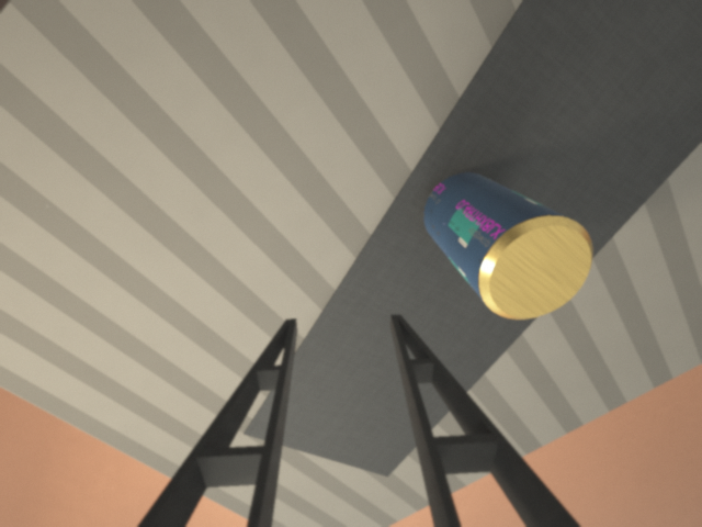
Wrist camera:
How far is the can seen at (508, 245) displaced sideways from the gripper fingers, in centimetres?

8.9 centimetres to the right

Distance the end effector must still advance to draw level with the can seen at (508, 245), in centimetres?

Approximately 5.9 centimetres

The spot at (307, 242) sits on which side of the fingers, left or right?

Left

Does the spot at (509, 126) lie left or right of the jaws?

Right

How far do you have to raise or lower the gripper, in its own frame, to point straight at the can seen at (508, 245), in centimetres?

0.4 centimetres up

